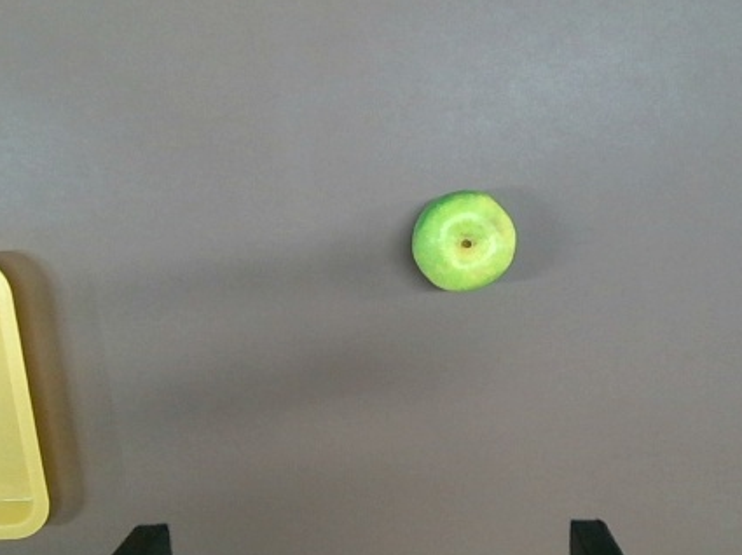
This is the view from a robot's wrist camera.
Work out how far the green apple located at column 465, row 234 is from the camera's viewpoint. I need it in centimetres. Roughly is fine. 52
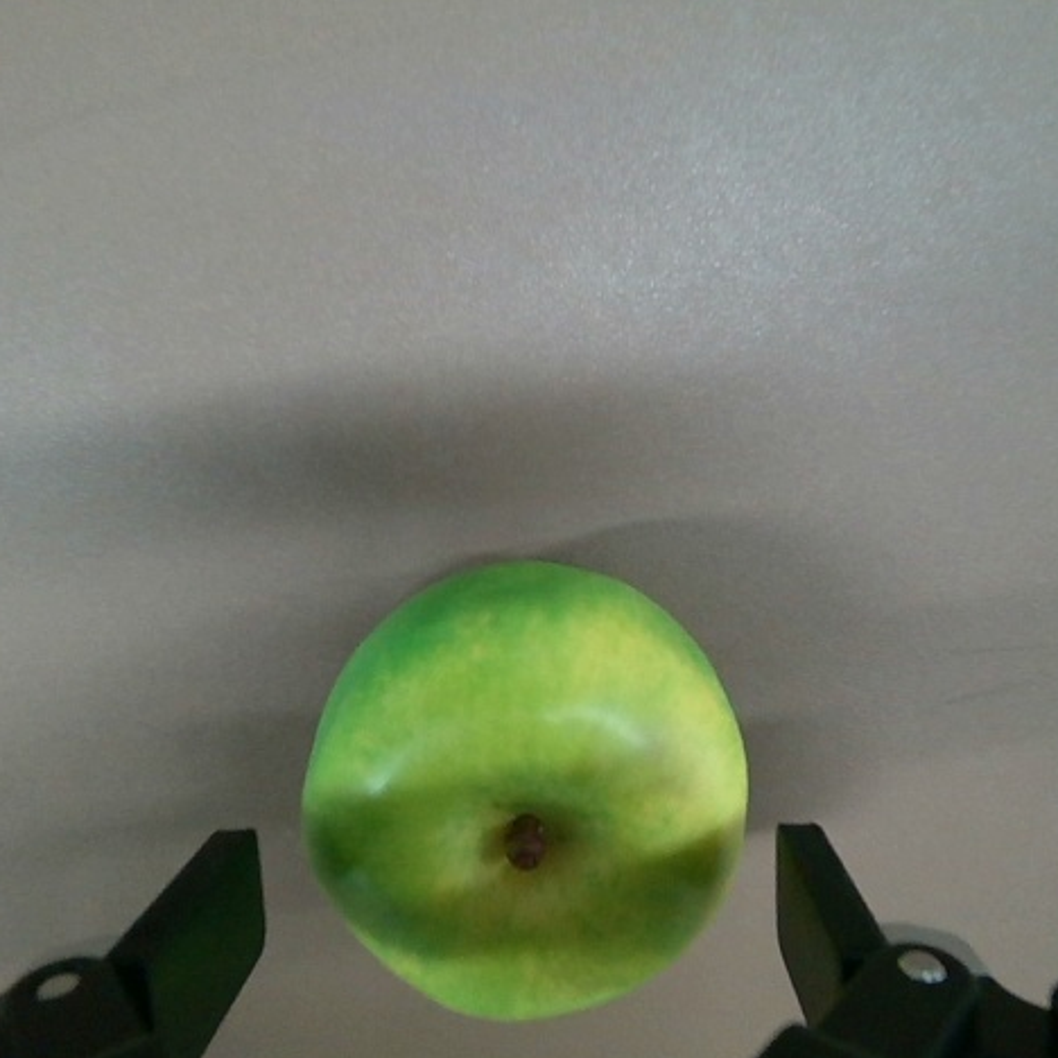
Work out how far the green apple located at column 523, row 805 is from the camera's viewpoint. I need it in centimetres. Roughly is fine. 14
